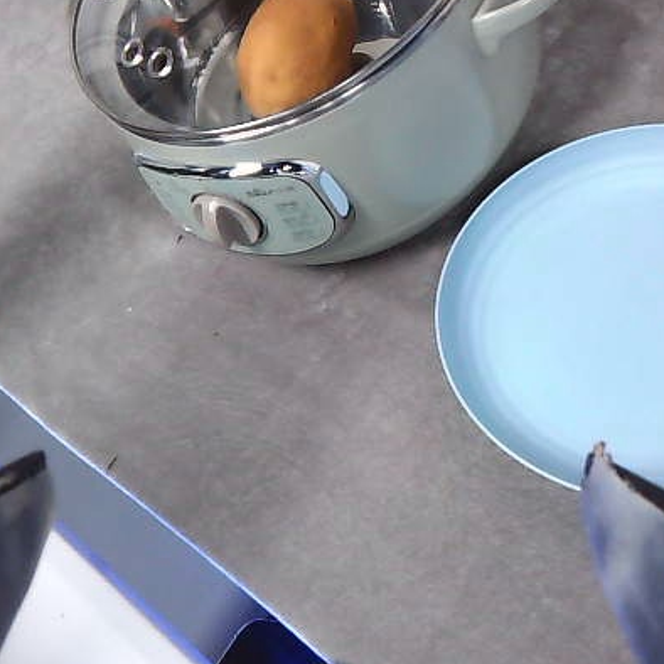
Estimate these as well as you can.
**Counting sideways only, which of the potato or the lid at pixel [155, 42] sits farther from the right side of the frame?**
the lid

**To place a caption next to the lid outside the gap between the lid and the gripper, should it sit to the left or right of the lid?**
left

